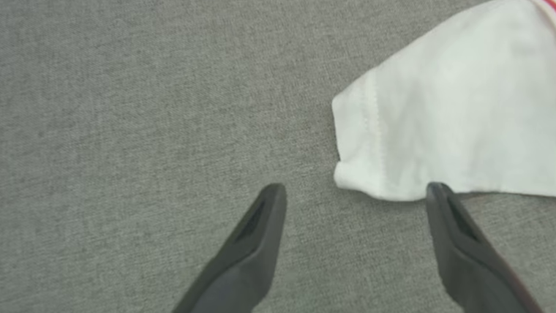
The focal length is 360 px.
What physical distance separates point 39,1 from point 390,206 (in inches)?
7.52

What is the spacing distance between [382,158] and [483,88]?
0.048 m

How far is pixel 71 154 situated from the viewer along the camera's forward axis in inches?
6.29

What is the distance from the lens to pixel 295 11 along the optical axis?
173 millimetres

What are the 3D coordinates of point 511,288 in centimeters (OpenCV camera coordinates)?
(4.5, 2.6, 6.1)

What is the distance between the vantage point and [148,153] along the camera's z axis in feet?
0.512

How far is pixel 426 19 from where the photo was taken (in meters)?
0.165

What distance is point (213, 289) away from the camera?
2.82 inches

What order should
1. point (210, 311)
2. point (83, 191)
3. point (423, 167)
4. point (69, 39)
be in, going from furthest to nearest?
point (69, 39) → point (83, 191) → point (423, 167) → point (210, 311)

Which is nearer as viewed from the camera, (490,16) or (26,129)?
(490,16)

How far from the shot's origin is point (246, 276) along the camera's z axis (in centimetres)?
7.6

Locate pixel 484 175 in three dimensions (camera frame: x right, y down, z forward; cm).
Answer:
(8.0, 0.7, 12.7)

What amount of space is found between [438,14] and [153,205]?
15.5 centimetres

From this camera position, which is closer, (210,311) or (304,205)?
(210,311)

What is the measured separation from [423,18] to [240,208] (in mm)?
123

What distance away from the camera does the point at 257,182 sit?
14.7 centimetres

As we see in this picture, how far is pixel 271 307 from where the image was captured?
0.133 meters

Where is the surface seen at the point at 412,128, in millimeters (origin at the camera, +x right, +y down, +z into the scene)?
(50, -11, 127)

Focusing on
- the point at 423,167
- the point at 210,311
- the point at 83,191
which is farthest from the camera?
the point at 83,191

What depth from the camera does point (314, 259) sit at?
136 millimetres

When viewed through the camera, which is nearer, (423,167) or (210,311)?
(210,311)

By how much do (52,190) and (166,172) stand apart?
0.045m

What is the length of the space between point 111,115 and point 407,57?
0.409 ft
